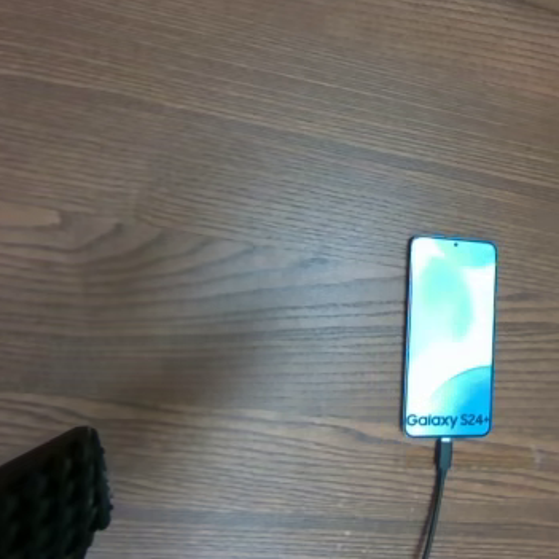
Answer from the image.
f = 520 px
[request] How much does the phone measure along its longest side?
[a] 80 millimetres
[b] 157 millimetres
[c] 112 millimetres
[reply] b
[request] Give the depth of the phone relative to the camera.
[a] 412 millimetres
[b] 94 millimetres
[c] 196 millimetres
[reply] a
